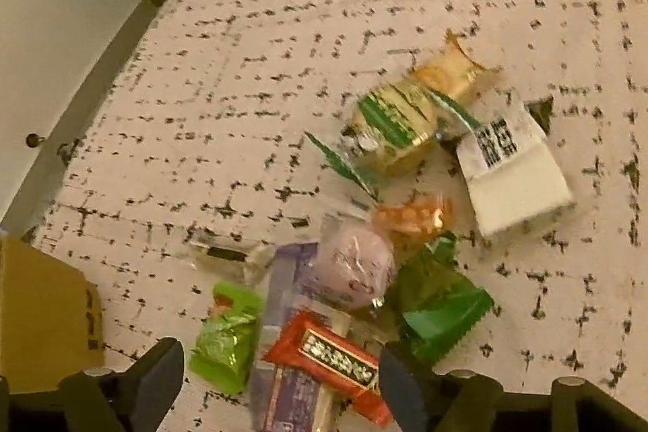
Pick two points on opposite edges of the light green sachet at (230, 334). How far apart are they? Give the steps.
Real size ≈ 6.2 cm
Edges: (212, 386), (247, 288)
Size in pixels = √((247 - 212)² + (386 - 288)²) = 104 px
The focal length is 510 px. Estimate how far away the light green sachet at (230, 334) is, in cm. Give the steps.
Distance = focal length · real size / size in pixels = 510 · 6.2 / 104 = 30.4 cm
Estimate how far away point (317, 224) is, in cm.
31.3
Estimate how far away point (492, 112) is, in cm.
28.2
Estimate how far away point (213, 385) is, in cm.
29.5
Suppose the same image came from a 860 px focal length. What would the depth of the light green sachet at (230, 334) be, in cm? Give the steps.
Distance = focal length · real size / size in pixels = 860 · 6.2 / 104 = 51.3 cm
